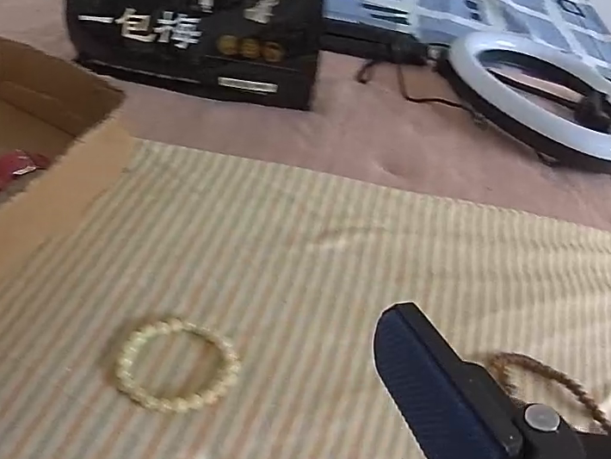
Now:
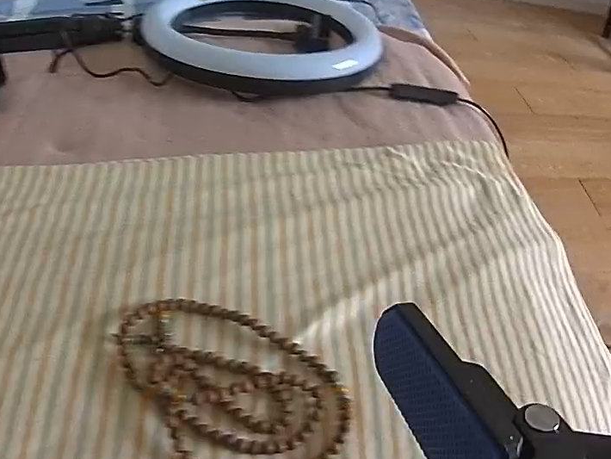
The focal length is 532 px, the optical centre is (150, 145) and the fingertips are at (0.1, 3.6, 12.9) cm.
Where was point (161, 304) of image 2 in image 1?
[505, 356]
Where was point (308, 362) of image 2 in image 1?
[608, 430]
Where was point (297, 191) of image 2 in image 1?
[598, 268]
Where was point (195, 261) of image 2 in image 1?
[530, 320]
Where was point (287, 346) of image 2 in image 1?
[596, 413]
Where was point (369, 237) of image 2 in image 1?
out of view
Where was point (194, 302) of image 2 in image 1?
[533, 360]
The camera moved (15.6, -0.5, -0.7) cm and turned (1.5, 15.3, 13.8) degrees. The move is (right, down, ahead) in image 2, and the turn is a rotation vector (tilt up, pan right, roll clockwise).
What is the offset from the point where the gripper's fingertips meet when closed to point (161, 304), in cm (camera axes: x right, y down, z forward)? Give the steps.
In image 1: (505, 356)
Lens distortion: too large to triangulate
Depth ≈ 29.2 cm
Right of the camera ≈ 0.6 cm
Down from the camera ≈ 9.0 cm
From the fingertips = (right, down, depth) − fingertips = (0.6, 9.0, 29.2) − (0.1, 3.6, 12.9) = (0.5, 5.4, 16.3) cm
Would the fingertips close on that exact spot? no
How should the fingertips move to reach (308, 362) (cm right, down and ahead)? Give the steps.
In image 1: (608, 430)
Lens distortion: too large to triangulate
Depth ≈ 25.4 cm
Right of the camera ≈ 8.3 cm
Down from the camera ≈ 11.4 cm
From the fingertips = (right, down, depth) − fingertips = (8.3, 11.4, 25.4) − (0.1, 3.6, 12.9) = (8.2, 7.8, 12.5) cm
Would the fingertips close on that exact spot? no
